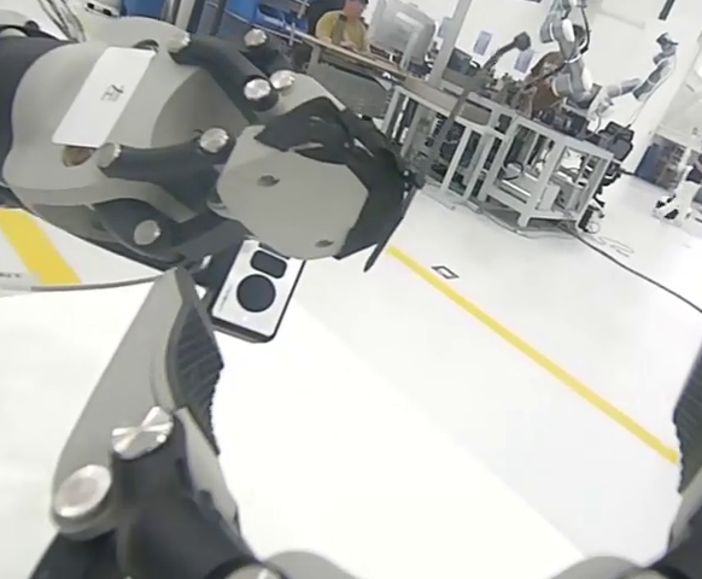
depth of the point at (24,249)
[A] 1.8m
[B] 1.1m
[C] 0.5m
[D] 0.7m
[A] 1.8m
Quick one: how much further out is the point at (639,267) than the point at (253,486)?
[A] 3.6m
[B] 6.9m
[A] 3.6m
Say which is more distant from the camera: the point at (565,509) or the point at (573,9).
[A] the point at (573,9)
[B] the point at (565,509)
[A] the point at (573,9)
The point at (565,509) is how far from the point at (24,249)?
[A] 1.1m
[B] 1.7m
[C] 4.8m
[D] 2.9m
[B] 1.7m
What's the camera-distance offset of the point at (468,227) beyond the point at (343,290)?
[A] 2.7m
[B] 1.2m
[B] 1.2m
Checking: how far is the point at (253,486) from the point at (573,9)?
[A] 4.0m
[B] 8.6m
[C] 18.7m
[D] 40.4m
[A] 4.0m
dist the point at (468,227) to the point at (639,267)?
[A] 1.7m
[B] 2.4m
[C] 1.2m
[A] 1.7m
